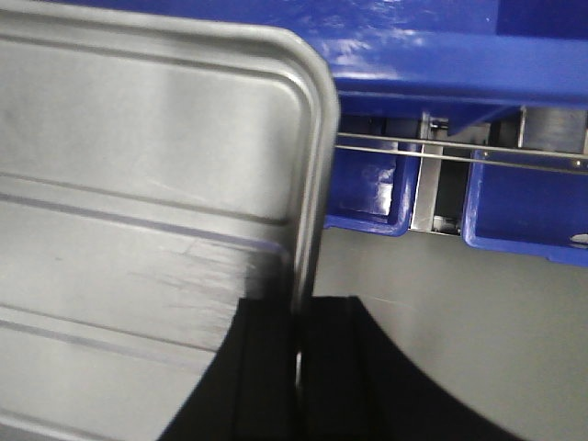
[request] How far is the spot at (106,296) to the spot at (162,57)? Give it in cm.
[reply] approx 7.1 centimetres
[request] please estimate depth for the spot at (106,296)
Give it in cm.
[reply] 13.6 centimetres, roughly.
[request] How far is the spot at (27,54) from me, looking through this camera? Give it in cm.
[reply] It's 12.6 centimetres away.
[request] From this vantage point, how far off is the spot at (140,43)? Give it in cm.
[reply] 11.8 centimetres.
